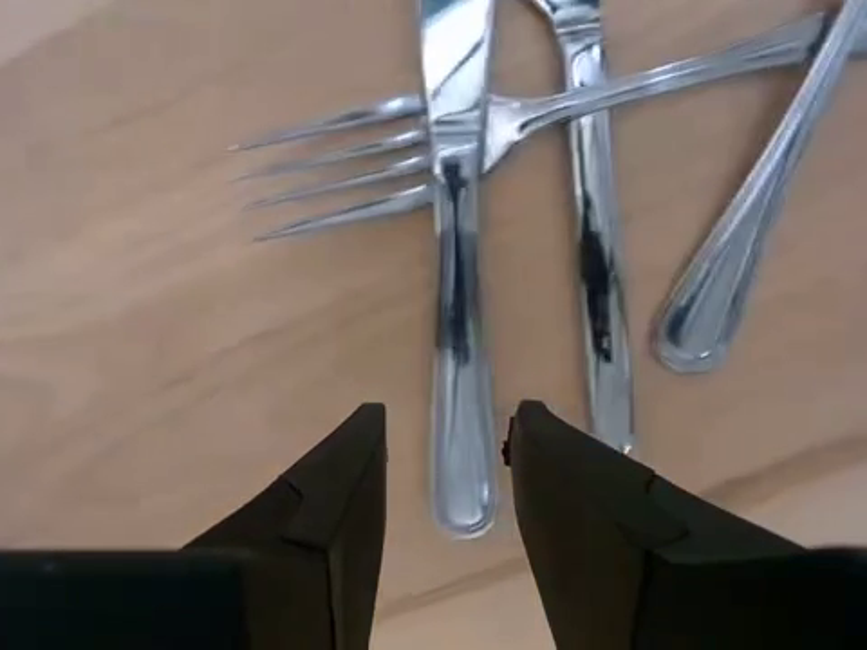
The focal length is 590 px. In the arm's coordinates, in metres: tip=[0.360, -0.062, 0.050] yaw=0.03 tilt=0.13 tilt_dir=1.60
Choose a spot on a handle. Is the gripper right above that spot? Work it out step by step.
Handle: pixel (461, 408)
Going straight down, the gripper lands at: (424, 356)
Gap right in the image ≈ 0.011 m
Gap up in the image ≈ -0.015 m
Image right, in the arm's axes = (cos(yaw), sin(yaw)) = (cos(0.03), sin(0.03)) = (1.000, 0.030)
Image up, in the arm's axes = (-sin(yaw), cos(yaw)) = (-0.030, 1.000)
Move = gap right · image right + gap up · image up = 0.011 · (1.000, 0.030) + (-0.015) · (-0.030, 1.000) = (0.011, -0.015) m
Goal = tip + move = (0.360, -0.062) + (0.011, -0.015) = (0.371, -0.077) m
Distance to move = √(0.011² + (-0.015)²) = 0.019 m
Lined up (within 0.02 m)? 0.019 < 0.02, so yes
